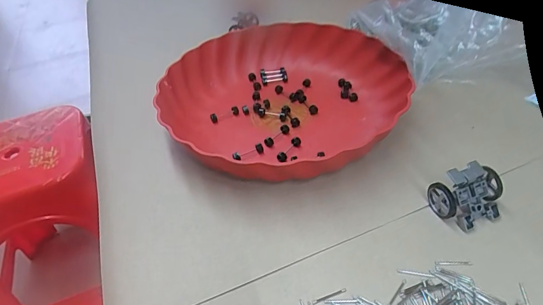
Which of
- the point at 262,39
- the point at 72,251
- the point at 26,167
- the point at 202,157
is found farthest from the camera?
the point at 72,251

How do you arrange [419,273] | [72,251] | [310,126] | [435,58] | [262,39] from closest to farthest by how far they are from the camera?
[419,273] → [435,58] → [310,126] → [262,39] → [72,251]

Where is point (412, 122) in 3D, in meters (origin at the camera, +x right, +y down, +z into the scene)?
(0.144, -0.030, 0.371)

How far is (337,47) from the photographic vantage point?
0.447 metres

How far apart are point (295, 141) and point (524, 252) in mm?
200

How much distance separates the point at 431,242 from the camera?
0.269 meters

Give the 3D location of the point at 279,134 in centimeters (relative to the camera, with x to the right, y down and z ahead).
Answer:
(0.8, -1.8, 37.0)

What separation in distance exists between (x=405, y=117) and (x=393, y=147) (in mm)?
47

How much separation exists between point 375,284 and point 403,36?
22.7cm

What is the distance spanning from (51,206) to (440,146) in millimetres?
709

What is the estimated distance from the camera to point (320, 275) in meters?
0.257

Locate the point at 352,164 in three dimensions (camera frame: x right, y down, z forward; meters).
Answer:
(0.072, 0.010, 0.323)

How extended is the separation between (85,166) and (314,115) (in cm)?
57.9

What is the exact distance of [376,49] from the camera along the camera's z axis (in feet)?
1.345

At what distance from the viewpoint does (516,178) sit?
0.999 feet

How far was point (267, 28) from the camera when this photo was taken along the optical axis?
1.496ft

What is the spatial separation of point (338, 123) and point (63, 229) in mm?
1159

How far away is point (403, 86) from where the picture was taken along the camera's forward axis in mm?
358

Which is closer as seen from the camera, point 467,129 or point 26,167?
point 467,129

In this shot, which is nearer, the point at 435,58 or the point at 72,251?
the point at 435,58

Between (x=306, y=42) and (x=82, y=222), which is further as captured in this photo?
(x=82, y=222)

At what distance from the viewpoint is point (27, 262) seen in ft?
3.617

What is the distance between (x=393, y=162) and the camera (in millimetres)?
334
